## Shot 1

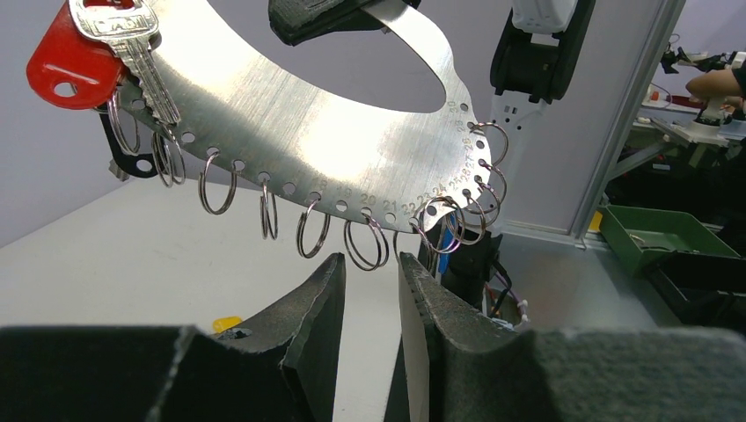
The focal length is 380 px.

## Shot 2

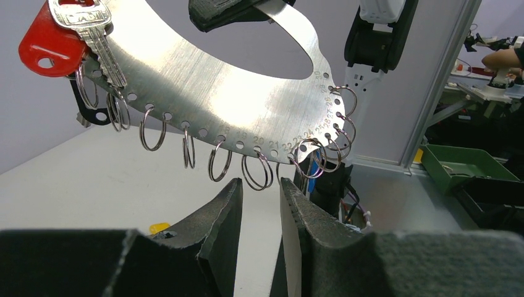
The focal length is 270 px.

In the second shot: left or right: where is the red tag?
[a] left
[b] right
a
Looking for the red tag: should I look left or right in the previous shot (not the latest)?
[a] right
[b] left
b
